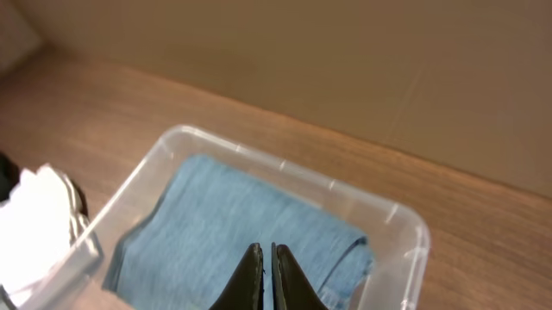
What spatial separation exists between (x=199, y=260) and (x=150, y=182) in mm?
96

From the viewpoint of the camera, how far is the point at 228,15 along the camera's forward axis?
1.175ft

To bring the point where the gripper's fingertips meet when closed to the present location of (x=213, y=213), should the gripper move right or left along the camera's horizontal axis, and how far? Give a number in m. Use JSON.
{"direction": "left", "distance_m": 0.061}

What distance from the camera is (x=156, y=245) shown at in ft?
0.905

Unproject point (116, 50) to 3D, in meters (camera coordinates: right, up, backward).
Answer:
(-0.318, 0.210, -0.560)

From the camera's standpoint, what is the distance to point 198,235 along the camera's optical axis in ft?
0.925

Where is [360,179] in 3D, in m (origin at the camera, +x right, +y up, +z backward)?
(0.125, -0.037, -0.405)

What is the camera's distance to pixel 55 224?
0.362 meters

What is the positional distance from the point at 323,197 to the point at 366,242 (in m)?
0.059

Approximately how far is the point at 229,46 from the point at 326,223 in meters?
0.294

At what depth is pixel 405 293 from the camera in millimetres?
204

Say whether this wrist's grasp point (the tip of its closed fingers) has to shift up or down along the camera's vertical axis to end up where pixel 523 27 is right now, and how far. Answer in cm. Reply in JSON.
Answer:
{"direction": "up", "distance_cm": 13.7}

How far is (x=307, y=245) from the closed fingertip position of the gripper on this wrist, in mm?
142

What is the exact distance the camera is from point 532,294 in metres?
0.312

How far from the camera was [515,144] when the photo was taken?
0.315m

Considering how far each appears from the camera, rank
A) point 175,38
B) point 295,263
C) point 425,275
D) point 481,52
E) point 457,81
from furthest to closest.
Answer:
point 175,38
point 425,275
point 457,81
point 481,52
point 295,263

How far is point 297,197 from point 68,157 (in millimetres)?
419

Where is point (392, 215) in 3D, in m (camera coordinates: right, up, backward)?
(0.102, -0.053, -0.238)

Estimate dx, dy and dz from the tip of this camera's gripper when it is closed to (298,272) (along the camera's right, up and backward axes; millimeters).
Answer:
(7, 5, 24)

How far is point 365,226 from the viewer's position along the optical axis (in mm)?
264

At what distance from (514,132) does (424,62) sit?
0.130 meters

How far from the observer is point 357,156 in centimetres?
42.6

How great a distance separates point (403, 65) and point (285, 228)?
21.5 centimetres

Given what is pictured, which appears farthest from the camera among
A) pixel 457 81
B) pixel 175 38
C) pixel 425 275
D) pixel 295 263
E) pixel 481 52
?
pixel 175 38

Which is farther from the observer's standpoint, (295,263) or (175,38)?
(175,38)

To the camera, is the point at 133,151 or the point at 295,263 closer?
the point at 295,263

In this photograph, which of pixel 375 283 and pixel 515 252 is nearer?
pixel 375 283
